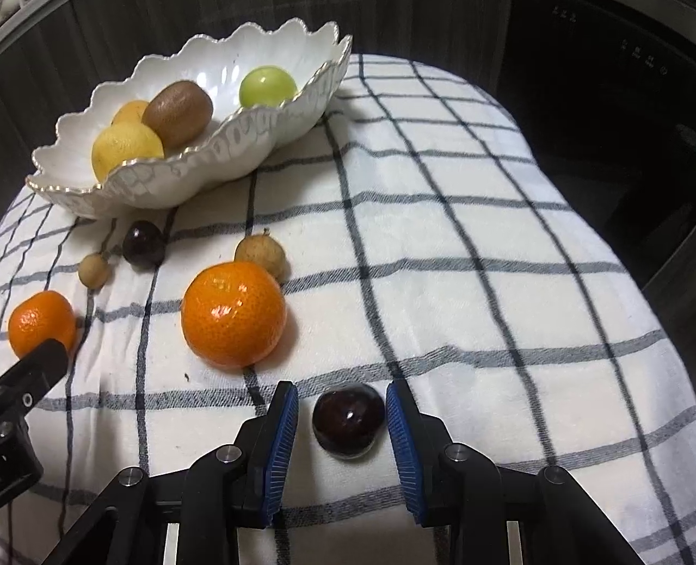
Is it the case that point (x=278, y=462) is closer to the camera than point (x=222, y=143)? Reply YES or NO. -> YES
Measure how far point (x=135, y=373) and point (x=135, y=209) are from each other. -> approx. 4.5 inches
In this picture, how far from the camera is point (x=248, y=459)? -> approx. 2.8 inches
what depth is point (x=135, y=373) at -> approx. 5.5 inches
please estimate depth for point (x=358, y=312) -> approx. 6.1 inches
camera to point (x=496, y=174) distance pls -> approx. 8.4 inches
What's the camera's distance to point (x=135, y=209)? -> approx. 7.5 inches
